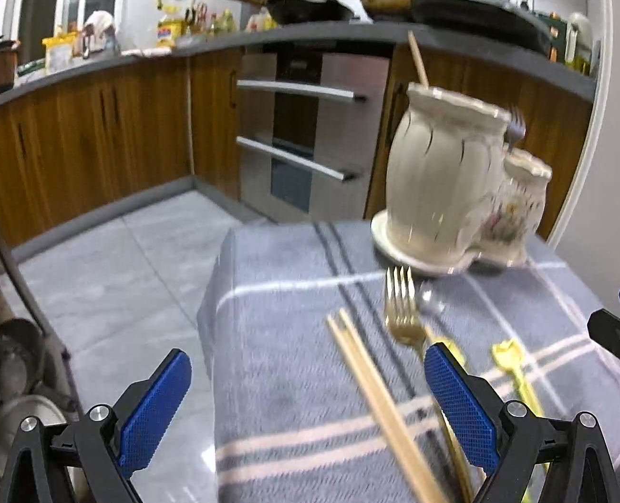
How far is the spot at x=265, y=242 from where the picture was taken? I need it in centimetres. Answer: ~27.2 cm
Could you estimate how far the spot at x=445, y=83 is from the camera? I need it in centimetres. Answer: ~48.3 cm
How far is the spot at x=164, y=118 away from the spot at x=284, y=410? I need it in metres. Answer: ~1.460 m
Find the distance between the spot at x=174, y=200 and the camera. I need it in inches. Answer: ~56.3 in
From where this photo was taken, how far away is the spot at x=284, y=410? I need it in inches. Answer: ~5.6 in
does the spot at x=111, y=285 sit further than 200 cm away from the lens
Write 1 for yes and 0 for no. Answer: 0
